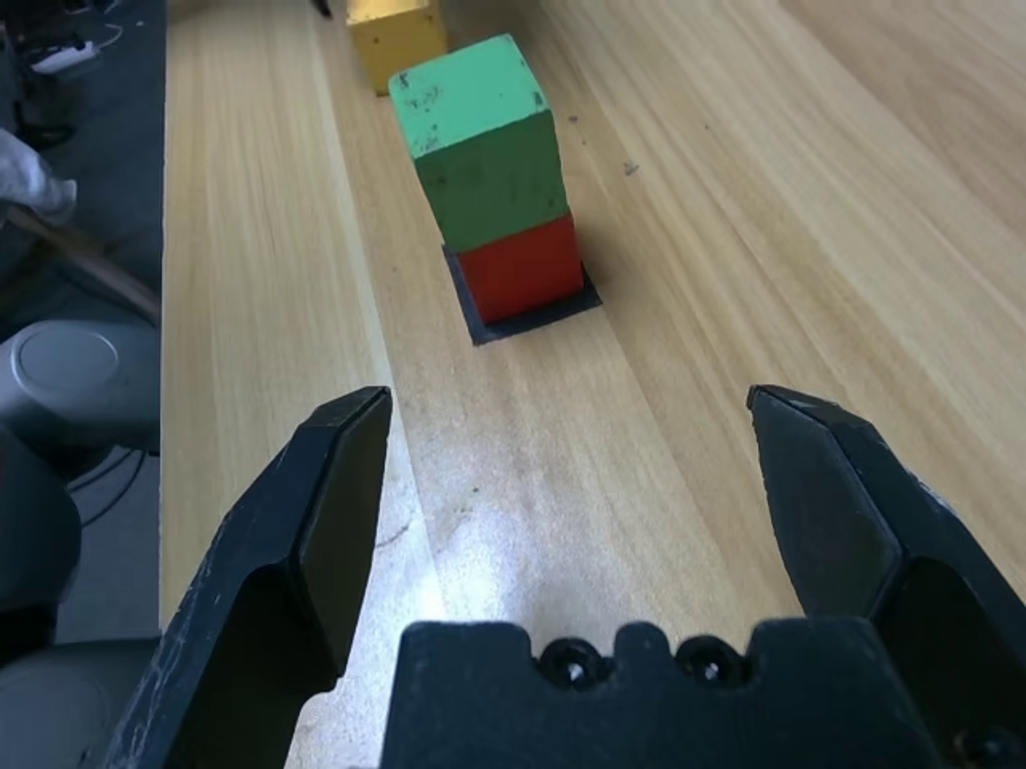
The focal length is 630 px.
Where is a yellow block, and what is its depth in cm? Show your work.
Position in the image: (396, 32)
Edge pixels: (358, 50), (442, 25)
Size in the image = sqrt((442 - 358)**2 + (50 - 25)**2) = 88 px
Physical size ~ 4.1 cm
Depth = focal length * physical size / size in the image = 630 * 4.1 / 88 = 29.4 cm
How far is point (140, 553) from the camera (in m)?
1.003
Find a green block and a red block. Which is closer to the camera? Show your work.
Green block: pixel (472, 108), depth ~ 17.2 cm
Red block: pixel (525, 271), depth ~ 21.3 cm
Compare the depths: 17.2 < 21.3
Answer: green block
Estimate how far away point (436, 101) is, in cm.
17.7
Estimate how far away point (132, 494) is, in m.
1.068
